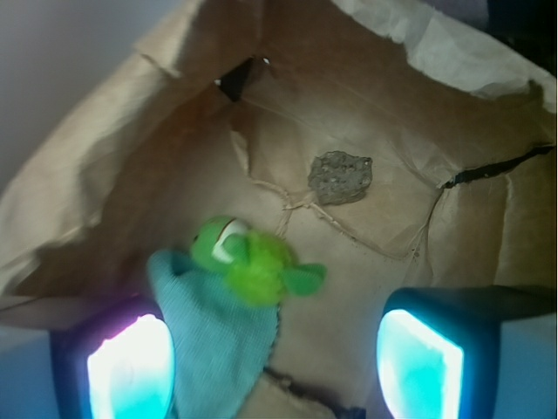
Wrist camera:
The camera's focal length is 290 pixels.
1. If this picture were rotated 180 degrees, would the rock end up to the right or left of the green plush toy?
left
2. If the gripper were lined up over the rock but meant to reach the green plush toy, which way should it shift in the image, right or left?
left
